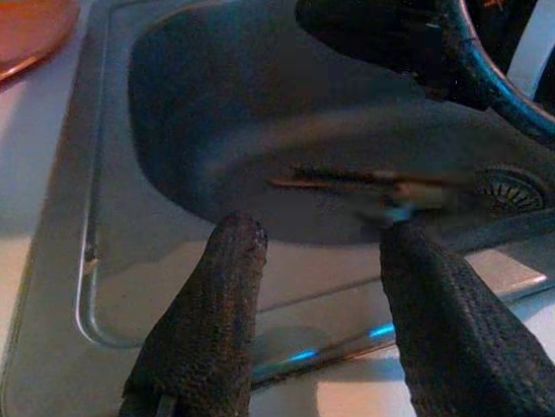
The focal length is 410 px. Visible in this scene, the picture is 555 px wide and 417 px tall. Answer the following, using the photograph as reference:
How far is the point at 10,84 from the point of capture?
27.6 centimetres

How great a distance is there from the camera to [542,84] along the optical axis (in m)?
0.121

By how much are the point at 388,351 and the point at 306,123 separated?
16.05 inches

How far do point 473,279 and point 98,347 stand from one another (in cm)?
10.3

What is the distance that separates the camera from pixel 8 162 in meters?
0.205

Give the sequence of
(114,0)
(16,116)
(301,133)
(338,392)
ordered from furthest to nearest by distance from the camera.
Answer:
(301,133) → (114,0) → (16,116) → (338,392)

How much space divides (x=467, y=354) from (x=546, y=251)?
0.095 metres

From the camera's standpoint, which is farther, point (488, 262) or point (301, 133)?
point (301, 133)

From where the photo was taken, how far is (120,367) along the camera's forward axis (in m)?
0.114

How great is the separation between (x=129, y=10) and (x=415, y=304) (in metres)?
0.397

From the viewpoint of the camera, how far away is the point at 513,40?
0.119 m

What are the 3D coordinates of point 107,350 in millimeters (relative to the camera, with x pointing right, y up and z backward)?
(-49, -41, -118)

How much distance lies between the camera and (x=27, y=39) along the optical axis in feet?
1.011

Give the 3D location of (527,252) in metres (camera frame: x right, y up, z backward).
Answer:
(0.082, -0.014, -0.133)

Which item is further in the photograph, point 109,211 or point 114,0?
point 114,0

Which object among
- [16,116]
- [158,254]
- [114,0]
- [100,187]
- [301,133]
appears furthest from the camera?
[301,133]

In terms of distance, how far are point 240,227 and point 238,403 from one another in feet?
0.129

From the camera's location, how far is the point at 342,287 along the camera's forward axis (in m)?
0.126

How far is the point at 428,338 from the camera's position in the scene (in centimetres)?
7.0

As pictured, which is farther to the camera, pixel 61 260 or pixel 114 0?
pixel 114 0

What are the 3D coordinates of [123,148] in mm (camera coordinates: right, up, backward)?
(-78, 30, -205)

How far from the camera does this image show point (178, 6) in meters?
0.386

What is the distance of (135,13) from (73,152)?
0.227 metres
